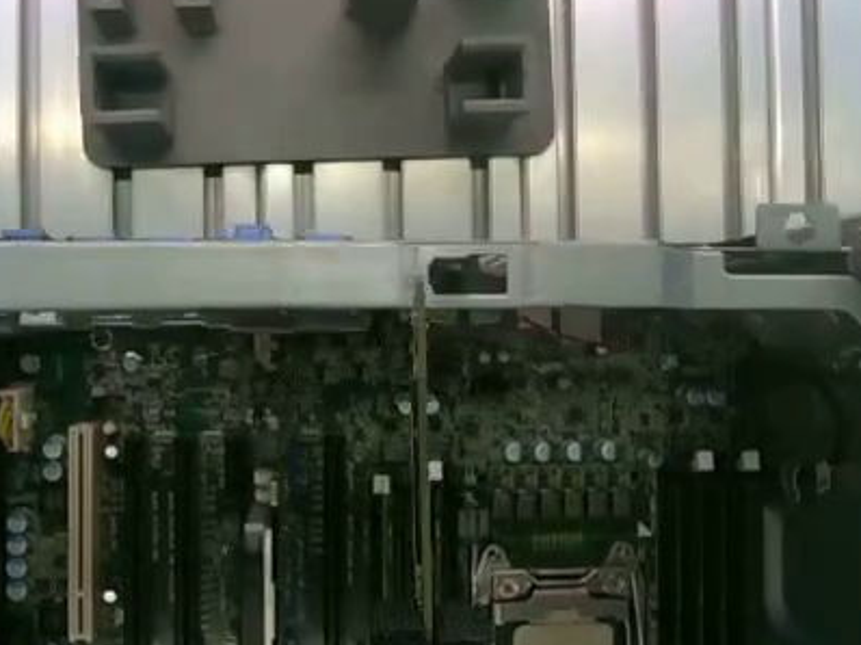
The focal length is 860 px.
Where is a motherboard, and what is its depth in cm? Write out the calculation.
Location: (217, 492)
Edges: (7, 553), (655, 489)
Span in the image = √((655 - 7)² + (553 - 489)²) = 651 px
Actual span ≈ 27.1 cm
Depth = focal length × actual span / span in the image = 860 × 27.1 / 651 = 35.8 cm
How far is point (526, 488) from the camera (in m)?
0.365
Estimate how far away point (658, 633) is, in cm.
36.7
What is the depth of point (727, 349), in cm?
37.4
